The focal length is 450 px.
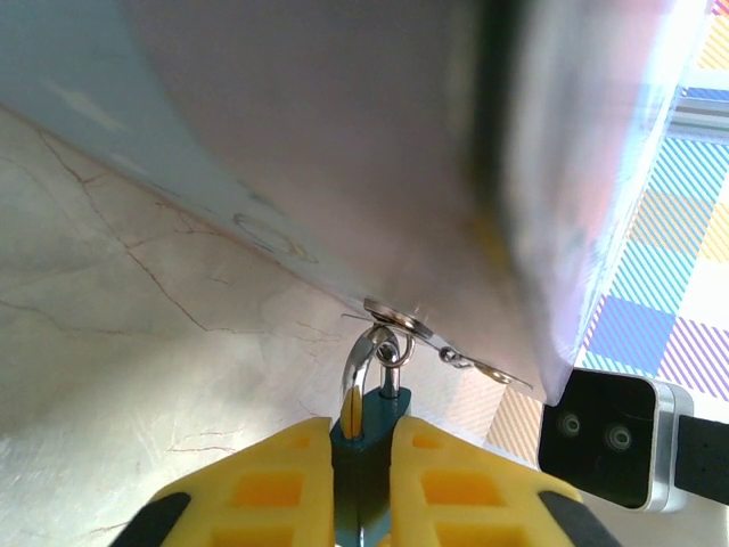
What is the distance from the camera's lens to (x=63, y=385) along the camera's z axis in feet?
0.266

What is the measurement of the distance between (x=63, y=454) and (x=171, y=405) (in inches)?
0.93

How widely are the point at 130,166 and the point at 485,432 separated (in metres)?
0.574

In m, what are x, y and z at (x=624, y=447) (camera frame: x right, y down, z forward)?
(0.086, 0.056, 0.143)

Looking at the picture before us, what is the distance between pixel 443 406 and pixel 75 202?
0.305 meters

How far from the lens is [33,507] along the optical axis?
8.4cm

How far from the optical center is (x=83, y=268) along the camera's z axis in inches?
3.06

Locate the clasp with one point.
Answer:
[393,317]

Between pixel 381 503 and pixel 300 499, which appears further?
pixel 381 503

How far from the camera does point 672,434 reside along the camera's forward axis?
139 mm

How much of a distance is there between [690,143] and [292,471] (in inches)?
31.95

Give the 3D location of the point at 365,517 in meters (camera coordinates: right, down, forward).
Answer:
(0.001, 0.046, 0.083)

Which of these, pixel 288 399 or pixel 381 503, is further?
pixel 288 399

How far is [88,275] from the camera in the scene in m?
0.079

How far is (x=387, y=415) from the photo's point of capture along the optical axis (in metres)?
0.092

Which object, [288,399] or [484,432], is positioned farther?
[484,432]

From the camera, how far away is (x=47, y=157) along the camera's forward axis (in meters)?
0.068

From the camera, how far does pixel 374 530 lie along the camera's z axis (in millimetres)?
87
